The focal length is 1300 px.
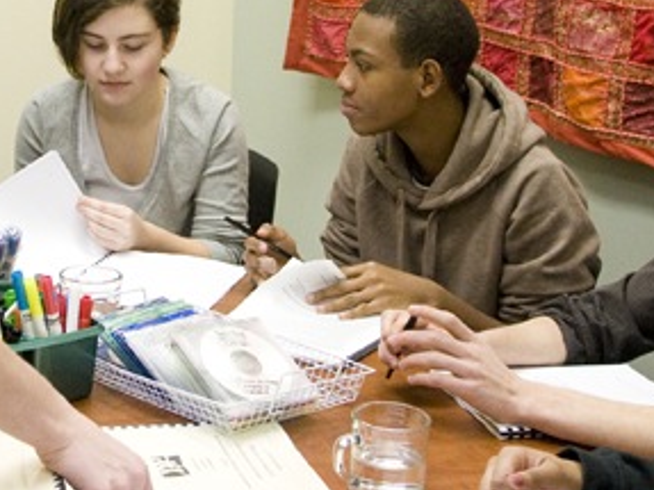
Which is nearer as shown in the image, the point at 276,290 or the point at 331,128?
the point at 276,290

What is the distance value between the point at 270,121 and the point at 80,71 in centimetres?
117

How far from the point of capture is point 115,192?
2627 mm

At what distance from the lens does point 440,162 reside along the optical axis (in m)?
2.41

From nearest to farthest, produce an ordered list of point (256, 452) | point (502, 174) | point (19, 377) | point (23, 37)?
point (19, 377), point (256, 452), point (502, 174), point (23, 37)

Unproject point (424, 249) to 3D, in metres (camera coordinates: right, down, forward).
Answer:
(0.17, 0.01, 2.36)

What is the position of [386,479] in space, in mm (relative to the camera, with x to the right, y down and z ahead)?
(60, 242, 1357)

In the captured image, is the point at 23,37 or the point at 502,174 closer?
the point at 502,174

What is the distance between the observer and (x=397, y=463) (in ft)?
4.51

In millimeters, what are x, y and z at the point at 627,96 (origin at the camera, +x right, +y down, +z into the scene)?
(585, -292, 2657)

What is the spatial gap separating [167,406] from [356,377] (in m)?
0.24

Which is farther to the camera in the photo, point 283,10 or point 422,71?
point 283,10

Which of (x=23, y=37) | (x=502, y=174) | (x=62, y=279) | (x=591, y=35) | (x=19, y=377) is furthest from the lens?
(x=23, y=37)

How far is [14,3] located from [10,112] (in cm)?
30

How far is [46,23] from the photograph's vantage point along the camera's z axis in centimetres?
348

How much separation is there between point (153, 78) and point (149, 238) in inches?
19.8

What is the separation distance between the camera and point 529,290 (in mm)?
2212

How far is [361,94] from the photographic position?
93.5 inches

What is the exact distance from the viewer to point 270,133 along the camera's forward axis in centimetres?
378

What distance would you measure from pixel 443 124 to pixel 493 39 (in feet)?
2.20

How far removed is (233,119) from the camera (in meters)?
2.70

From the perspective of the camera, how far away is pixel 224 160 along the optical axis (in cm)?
265

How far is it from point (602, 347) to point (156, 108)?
1.13 m
